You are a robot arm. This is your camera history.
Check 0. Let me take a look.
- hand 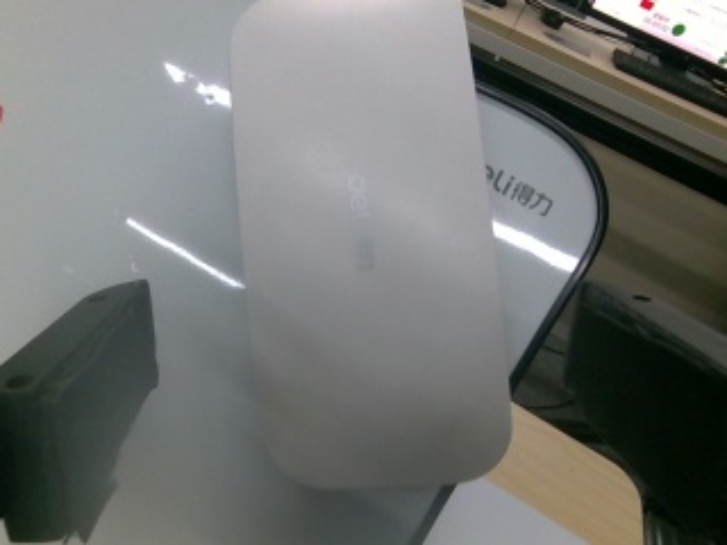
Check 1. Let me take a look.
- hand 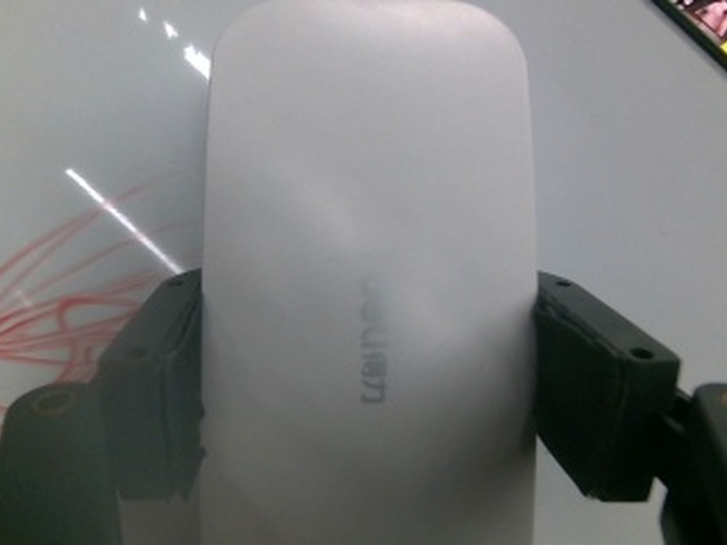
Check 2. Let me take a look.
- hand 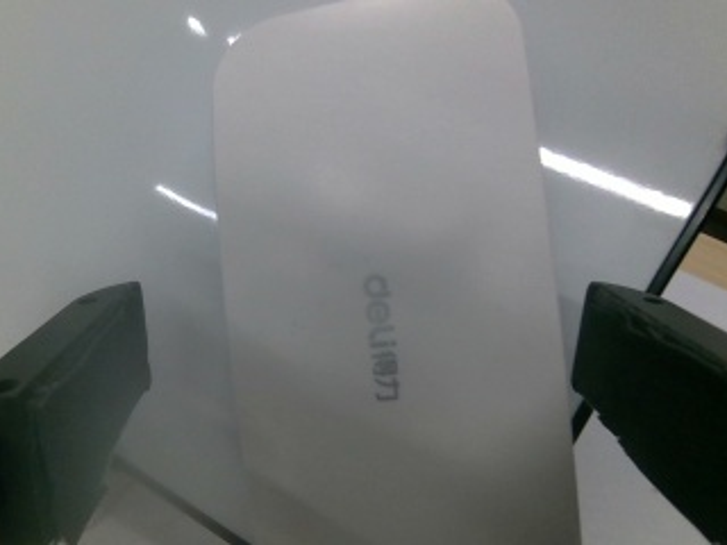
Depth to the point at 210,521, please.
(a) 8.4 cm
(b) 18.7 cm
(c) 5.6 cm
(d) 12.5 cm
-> d
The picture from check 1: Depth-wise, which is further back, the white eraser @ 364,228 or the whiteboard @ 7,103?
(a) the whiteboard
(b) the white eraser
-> a
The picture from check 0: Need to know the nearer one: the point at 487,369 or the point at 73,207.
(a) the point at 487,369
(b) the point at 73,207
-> a
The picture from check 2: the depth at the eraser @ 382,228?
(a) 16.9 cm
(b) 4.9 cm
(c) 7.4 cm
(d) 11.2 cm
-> d
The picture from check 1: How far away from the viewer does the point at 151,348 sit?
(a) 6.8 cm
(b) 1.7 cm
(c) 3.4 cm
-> a
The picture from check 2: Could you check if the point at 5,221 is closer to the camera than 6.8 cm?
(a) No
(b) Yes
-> a
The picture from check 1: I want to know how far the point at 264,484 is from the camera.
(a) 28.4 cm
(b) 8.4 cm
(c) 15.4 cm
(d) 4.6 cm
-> b
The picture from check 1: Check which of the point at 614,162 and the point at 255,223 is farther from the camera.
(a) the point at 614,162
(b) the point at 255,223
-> a
